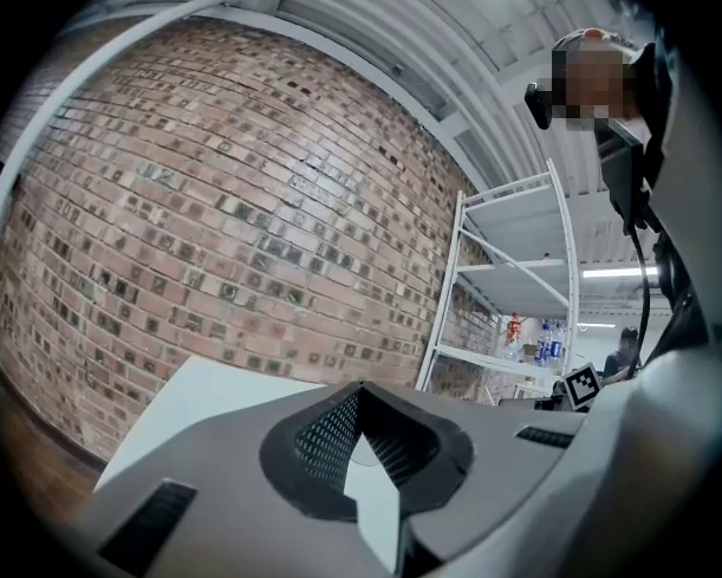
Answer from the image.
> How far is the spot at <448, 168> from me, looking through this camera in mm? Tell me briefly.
Close to 1072 mm.
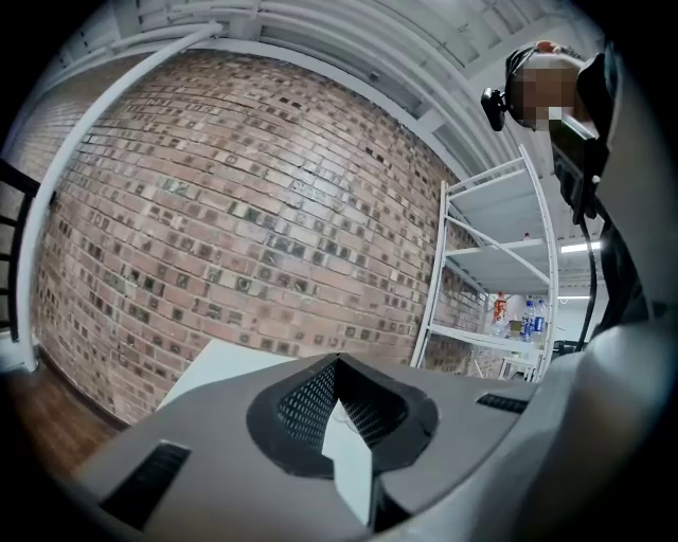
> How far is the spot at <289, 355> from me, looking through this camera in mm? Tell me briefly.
Close to 557 mm.
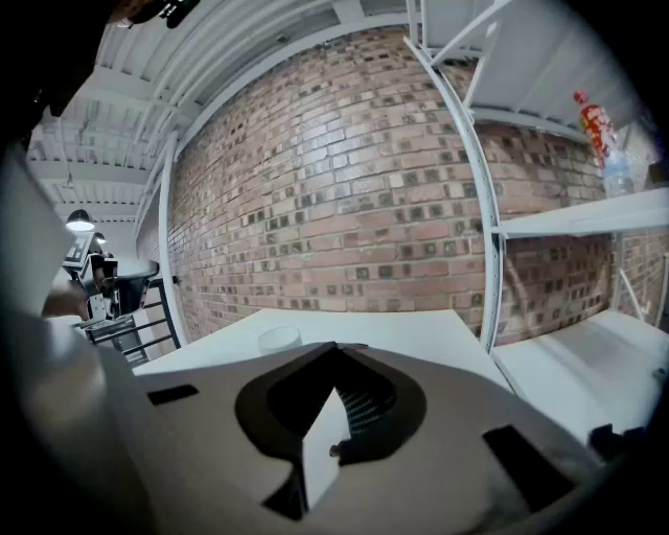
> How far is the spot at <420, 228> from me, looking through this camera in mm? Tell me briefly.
Close to 480 mm.
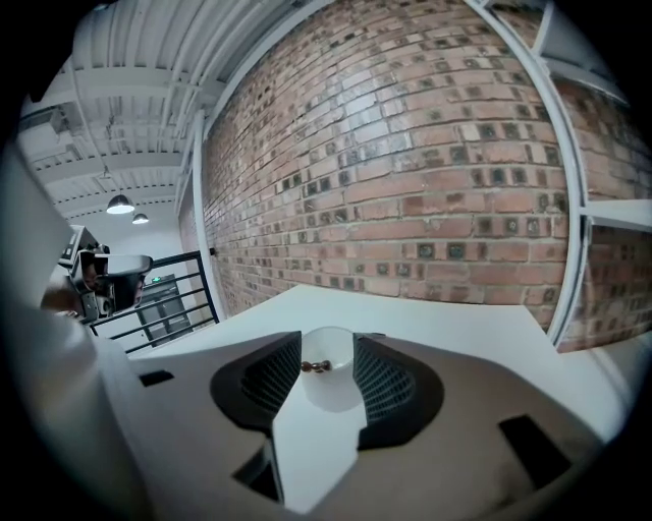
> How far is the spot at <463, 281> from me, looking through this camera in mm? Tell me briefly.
Close to 339 mm.
